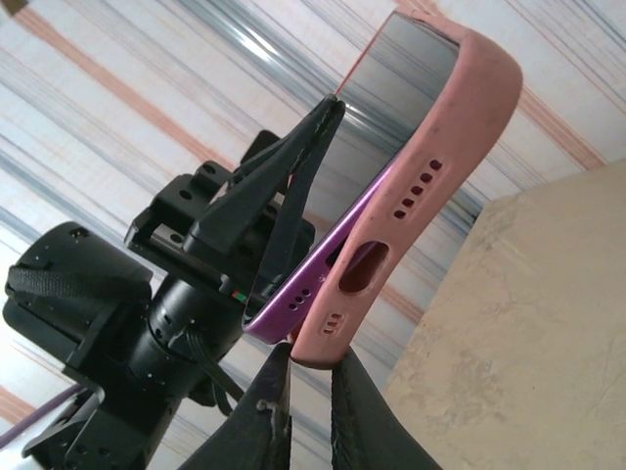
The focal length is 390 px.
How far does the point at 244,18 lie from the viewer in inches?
30.03

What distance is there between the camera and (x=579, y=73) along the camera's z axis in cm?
48.7

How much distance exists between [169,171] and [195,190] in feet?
1.87

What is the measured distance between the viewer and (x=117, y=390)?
22.5cm

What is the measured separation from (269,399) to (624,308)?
475mm

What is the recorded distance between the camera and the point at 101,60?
718 millimetres

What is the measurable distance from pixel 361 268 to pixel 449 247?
82.5 centimetres

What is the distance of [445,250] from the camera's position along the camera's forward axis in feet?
2.76

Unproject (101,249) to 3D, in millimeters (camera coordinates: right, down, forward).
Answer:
(-129, 10, 235)

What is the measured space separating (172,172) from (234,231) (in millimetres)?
614

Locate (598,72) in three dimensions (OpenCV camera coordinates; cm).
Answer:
(35.6, -19.7, 47.3)

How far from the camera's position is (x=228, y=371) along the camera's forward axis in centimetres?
69.5

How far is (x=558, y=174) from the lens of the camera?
63.8cm

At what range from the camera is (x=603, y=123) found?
1.709 feet

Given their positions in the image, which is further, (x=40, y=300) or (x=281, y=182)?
(x=40, y=300)

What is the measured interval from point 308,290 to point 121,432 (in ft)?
0.68

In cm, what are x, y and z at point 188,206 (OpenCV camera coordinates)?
(-5.8, -1.3, 18.4)

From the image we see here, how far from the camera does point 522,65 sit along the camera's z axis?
0.52 metres

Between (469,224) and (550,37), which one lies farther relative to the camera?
(469,224)

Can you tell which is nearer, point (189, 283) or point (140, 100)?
point (189, 283)

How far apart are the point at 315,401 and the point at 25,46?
0.84m

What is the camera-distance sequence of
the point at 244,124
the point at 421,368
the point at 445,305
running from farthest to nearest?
the point at 244,124 → the point at 445,305 → the point at 421,368

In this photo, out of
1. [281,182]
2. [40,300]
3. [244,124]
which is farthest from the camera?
[244,124]
